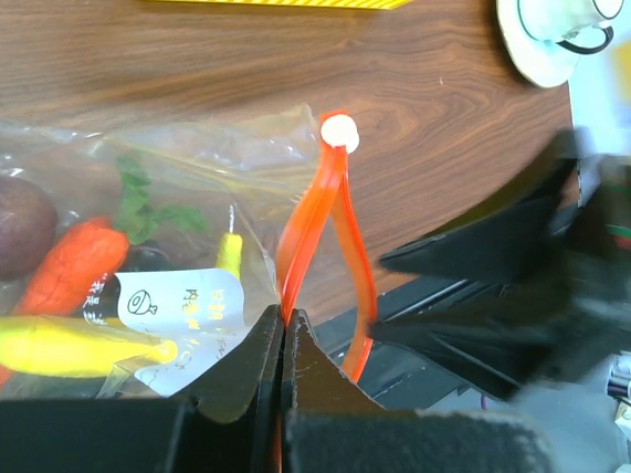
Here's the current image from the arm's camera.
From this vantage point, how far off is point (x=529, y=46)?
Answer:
0.559m.
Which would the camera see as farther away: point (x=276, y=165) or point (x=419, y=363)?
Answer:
Point (x=419, y=363).
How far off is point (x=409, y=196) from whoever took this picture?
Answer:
0.471m.
